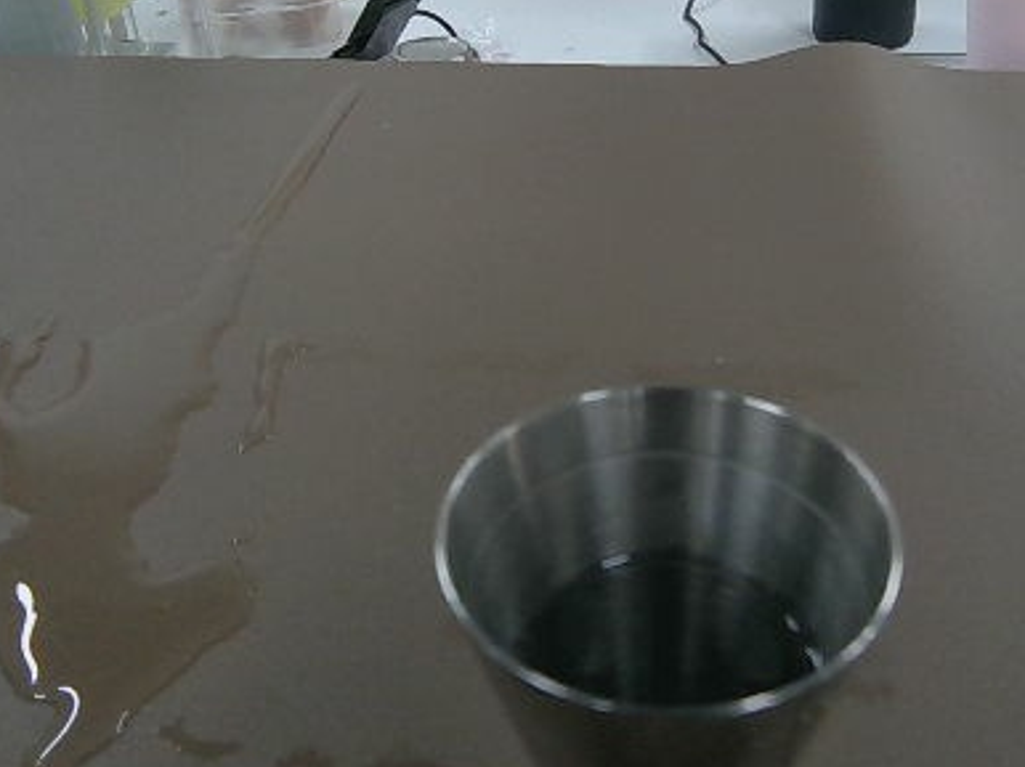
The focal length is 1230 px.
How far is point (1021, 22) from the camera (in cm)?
59.5
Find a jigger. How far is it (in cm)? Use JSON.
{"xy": [667, 563], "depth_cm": 14.8}
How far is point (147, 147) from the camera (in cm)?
49.4
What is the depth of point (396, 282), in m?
0.395
